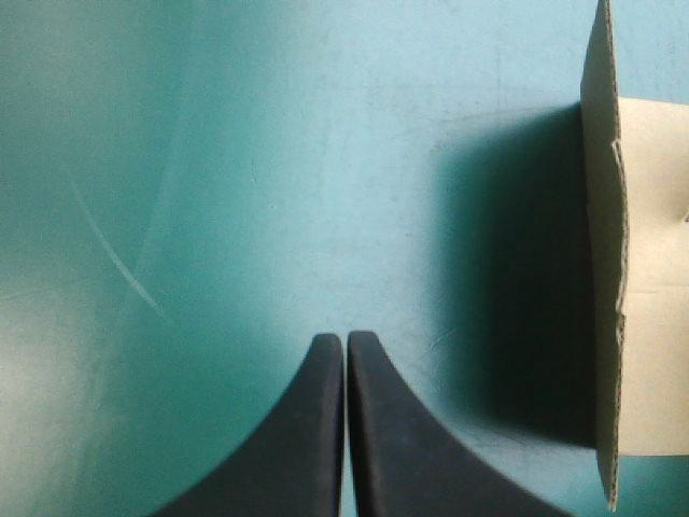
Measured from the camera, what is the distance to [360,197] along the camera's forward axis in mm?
255

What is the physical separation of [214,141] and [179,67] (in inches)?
1.55

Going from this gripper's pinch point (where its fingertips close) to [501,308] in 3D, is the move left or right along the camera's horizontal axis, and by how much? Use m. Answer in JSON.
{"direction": "right", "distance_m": 0.076}

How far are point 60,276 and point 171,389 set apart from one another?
0.066m

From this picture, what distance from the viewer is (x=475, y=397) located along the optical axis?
24.7cm

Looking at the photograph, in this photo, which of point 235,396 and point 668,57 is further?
point 668,57

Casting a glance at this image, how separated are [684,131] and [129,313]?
0.954ft

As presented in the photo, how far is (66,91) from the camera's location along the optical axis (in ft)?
0.787

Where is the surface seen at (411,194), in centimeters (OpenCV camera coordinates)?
(3.5, -1.8, 26.0)

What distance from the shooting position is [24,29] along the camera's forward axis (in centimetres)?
24.2

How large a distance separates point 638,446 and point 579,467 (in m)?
0.032

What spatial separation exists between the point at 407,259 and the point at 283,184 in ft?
0.225

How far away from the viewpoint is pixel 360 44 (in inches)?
10.66

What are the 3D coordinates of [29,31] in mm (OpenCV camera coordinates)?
(-140, -90, 242)

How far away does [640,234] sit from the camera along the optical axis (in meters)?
0.273

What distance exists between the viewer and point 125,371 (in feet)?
0.730

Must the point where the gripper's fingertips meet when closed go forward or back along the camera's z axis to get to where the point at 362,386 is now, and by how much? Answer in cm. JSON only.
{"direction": "back", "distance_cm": 2.9}

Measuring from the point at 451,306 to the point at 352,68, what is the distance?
12.7 centimetres

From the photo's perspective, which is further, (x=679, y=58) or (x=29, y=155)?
(x=679, y=58)

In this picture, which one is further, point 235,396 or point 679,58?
point 679,58

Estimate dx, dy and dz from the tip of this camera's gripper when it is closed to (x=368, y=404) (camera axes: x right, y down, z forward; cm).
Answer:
(0.3, -0.4, -3.4)

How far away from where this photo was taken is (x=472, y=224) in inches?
10.35

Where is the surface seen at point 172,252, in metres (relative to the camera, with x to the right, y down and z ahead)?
(-0.074, 0.009, 0.235)

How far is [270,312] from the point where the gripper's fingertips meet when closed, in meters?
0.122

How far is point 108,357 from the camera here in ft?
0.730
